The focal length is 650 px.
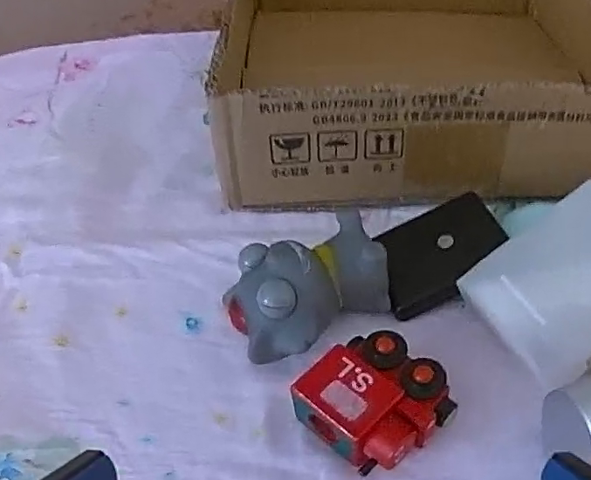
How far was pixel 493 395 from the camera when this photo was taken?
0.271m

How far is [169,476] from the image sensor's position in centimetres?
25.0

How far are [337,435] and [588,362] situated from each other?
0.353 feet

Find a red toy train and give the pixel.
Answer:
(373, 399)

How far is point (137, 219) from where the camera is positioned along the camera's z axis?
1.182ft

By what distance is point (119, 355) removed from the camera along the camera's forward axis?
0.295 metres

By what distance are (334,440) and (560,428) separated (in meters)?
0.091

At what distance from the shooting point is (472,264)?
0.302m

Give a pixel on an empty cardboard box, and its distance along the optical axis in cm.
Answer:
(443, 154), 33.5 cm

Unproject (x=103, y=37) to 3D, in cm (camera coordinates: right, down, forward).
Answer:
(-17.2, -18.3, 54.5)

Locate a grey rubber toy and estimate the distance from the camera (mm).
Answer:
(303, 285), 274 mm

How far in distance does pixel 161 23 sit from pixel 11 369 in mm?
372

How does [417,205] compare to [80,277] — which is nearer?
[80,277]

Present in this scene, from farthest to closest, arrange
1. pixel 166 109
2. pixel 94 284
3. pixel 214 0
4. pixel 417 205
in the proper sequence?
pixel 214 0 > pixel 166 109 > pixel 417 205 > pixel 94 284

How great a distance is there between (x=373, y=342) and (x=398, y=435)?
0.041 metres

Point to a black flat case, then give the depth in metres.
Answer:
(438, 255), 0.312 metres

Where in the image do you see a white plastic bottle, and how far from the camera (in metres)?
(573, 285), 0.251 metres

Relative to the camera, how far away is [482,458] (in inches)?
9.80

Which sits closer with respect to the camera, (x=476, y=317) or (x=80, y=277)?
(x=476, y=317)

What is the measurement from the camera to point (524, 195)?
14.00 inches

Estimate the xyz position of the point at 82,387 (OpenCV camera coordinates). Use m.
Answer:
(-0.098, 0.066, 0.281)

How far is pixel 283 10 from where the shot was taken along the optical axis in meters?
0.523
